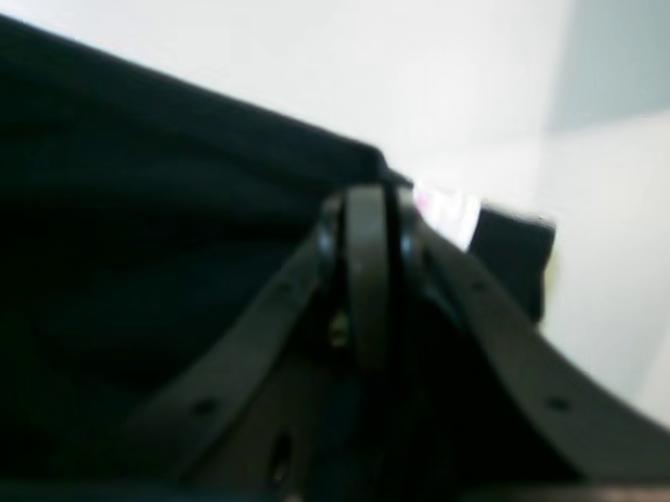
I'd like the distance from the camera to the surface at (139, 140).
[A] 6 inches
[B] 3 inches
[C] 28 inches
[D] 13 inches
-> A
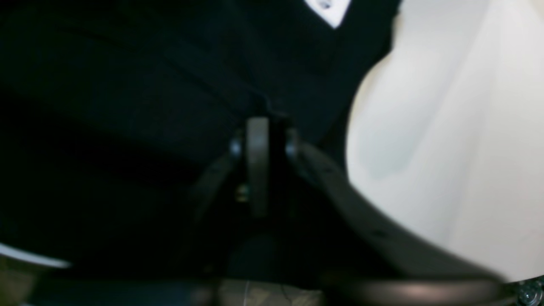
I'd like the distance from the camera to the surface at (178, 16).
[A] 11 inches
[B] 5 inches
[C] 24 inches
-> B
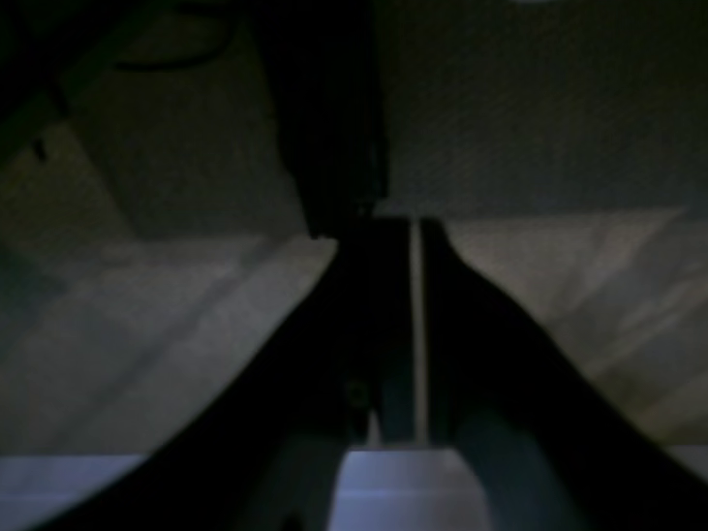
I'd like the distance from the camera to the surface at (483, 88).
[A] 11 inches
[B] 23 inches
-> B
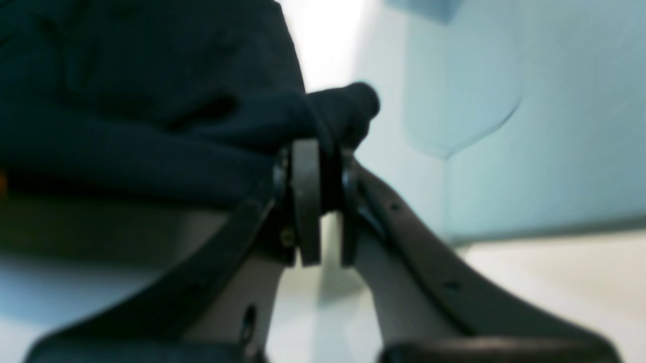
I'd like the distance from the camera to the surface at (107, 47).
[A] 10 inches
[B] 15 inches
-> A
